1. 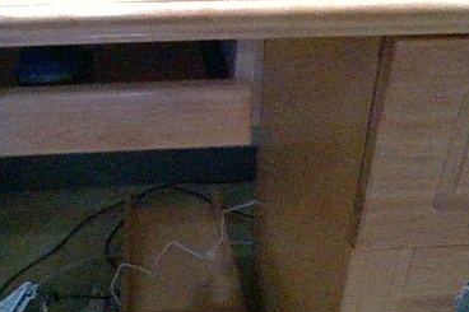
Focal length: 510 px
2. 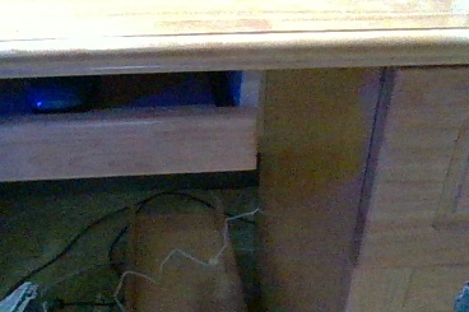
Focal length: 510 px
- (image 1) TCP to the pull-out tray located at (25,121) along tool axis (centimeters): 25.9
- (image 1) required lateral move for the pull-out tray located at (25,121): left
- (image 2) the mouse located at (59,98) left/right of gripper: left
